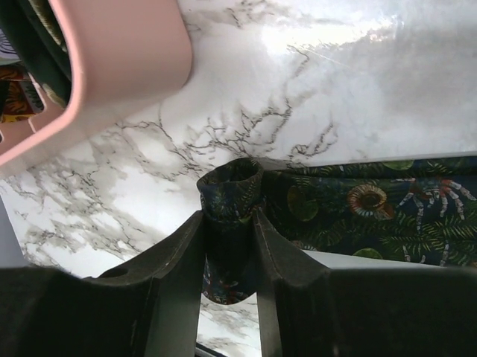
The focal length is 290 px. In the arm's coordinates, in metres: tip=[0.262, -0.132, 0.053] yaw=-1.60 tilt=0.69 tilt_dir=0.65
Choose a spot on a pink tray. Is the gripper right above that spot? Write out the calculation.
Pink tray: at (130, 50)
Where the gripper would land: (228, 218)
Error right in the image ~ -0.038 m
Error up in the image ~ 0.080 m
Image right, in the arm's axes = (cos(yaw), sin(yaw)) = (cos(-1.60), sin(-1.60)) = (-0.029, -1.000)
Image up, in the arm's axes = (-sin(yaw), cos(yaw)) = (1.000, -0.029)
Move = error right * image right + error up * image up = -0.038 * (-0.029, -1.000) + 0.080 * (1.000, -0.029) = (0.081, 0.036) m
Goal = tip + move = (0.262, -0.132) + (0.081, 0.036) = (0.343, -0.096) m
Distance to move = sqrt(0.081**2 + 0.036**2) = 0.089 m
Lined up (within 0.02 m)? 0.089 >= 0.02, so no
